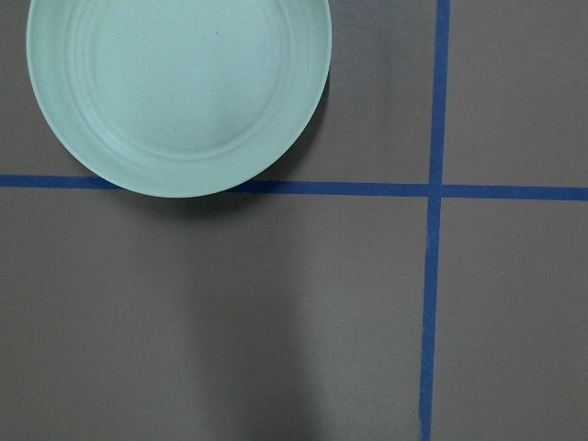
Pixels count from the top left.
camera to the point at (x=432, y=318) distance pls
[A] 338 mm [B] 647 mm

[A]

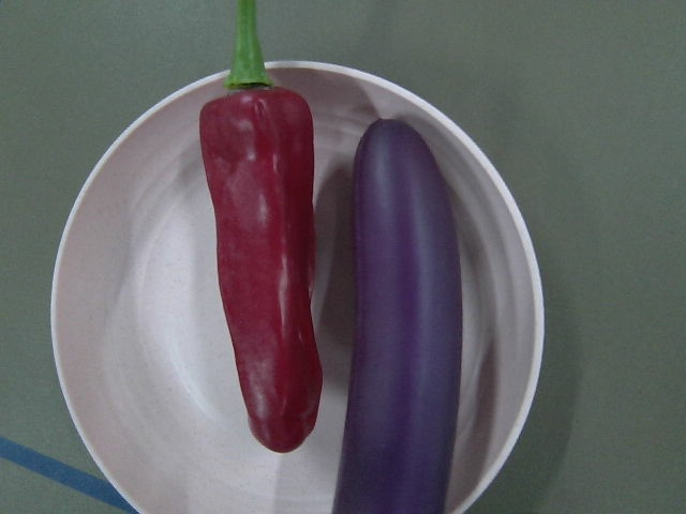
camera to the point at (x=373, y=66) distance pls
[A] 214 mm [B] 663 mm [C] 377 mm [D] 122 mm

[A]

